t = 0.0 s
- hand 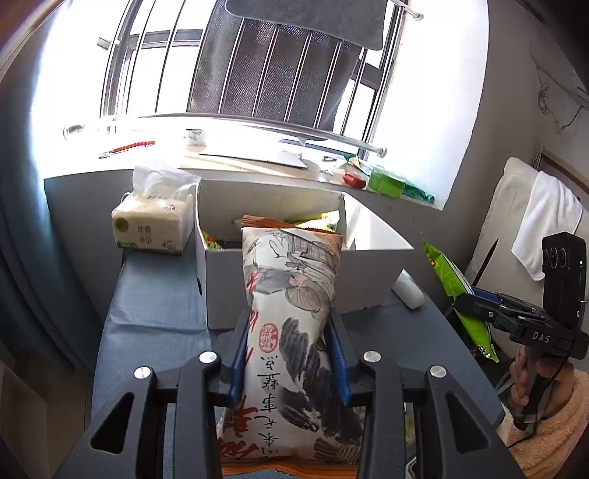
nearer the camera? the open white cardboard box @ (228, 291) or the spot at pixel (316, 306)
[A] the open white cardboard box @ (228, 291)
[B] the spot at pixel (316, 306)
B
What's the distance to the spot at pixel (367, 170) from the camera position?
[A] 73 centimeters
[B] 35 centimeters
A
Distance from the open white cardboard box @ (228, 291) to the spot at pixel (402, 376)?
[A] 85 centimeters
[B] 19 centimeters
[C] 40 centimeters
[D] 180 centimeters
B
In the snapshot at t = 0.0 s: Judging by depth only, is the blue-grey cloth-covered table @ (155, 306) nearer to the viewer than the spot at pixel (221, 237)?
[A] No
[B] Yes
B
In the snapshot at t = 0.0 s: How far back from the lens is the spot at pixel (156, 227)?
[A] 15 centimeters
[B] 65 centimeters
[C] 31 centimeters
C
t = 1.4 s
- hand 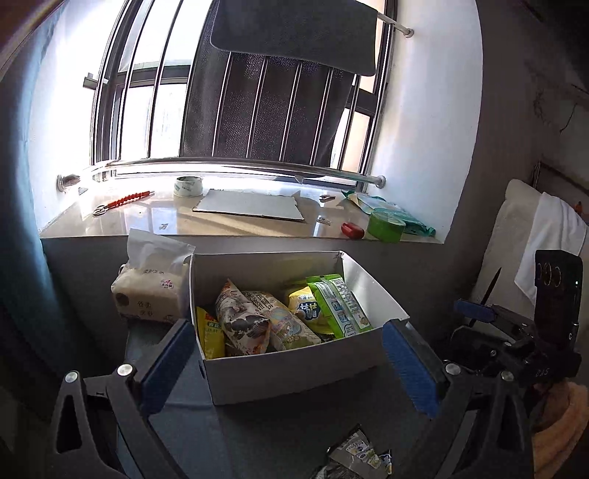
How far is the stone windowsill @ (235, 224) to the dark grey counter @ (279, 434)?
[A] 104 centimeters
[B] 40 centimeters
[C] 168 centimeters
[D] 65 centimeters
B
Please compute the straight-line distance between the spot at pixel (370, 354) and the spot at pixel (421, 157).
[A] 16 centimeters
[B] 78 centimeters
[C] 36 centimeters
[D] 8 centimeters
B
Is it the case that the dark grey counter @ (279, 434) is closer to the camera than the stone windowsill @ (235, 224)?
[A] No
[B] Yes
B
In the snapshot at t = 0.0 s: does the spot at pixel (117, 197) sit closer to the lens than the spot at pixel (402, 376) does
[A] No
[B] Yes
A
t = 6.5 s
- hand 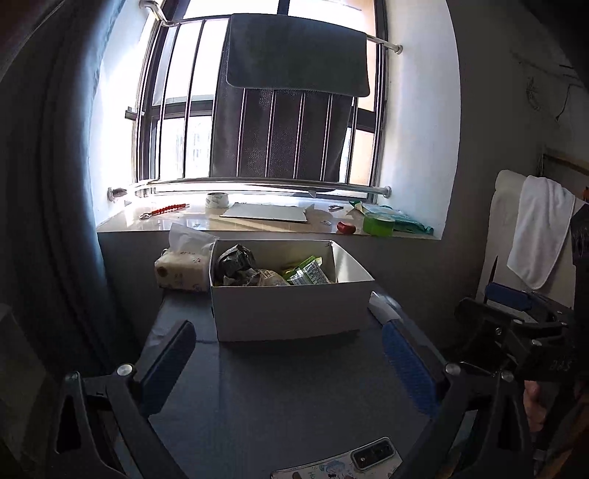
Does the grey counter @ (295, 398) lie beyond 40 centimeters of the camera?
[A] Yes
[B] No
B
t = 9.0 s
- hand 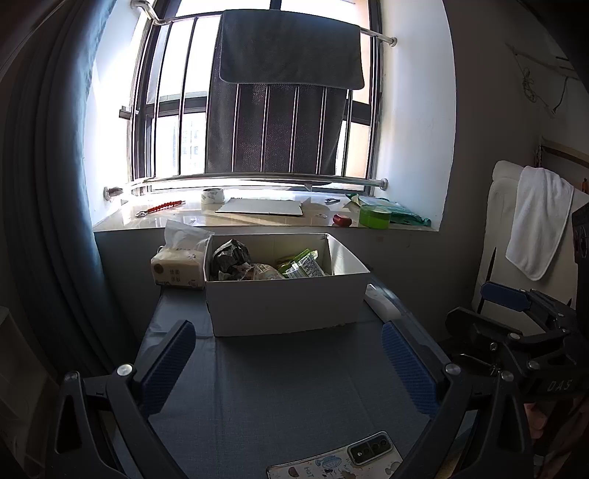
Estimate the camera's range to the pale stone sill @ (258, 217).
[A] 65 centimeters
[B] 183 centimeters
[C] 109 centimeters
A
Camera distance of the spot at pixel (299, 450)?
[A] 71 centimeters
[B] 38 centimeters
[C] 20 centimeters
C
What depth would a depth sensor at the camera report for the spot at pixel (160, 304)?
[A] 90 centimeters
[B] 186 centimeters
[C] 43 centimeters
C
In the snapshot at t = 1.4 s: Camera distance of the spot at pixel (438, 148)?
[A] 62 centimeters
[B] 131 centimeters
A
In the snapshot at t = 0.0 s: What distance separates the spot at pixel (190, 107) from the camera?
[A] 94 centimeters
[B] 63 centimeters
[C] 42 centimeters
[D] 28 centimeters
B
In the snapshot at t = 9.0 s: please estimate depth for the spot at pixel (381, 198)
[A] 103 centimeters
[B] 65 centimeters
A
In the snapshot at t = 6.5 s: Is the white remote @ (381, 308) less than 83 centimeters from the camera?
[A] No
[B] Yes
B
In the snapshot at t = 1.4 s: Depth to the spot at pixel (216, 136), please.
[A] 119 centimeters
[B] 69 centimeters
B
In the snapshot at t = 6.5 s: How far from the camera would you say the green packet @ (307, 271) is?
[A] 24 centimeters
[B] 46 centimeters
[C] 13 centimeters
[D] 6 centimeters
B
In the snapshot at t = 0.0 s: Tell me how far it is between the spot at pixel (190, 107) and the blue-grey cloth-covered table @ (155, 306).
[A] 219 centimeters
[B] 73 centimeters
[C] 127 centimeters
B
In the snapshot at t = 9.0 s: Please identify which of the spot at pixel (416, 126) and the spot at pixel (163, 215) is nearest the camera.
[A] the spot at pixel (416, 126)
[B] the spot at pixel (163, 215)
B
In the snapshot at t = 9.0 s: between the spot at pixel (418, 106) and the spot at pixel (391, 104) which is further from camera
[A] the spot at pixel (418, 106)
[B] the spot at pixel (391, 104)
B
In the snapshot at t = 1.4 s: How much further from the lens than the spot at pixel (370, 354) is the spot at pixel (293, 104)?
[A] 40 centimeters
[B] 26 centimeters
A
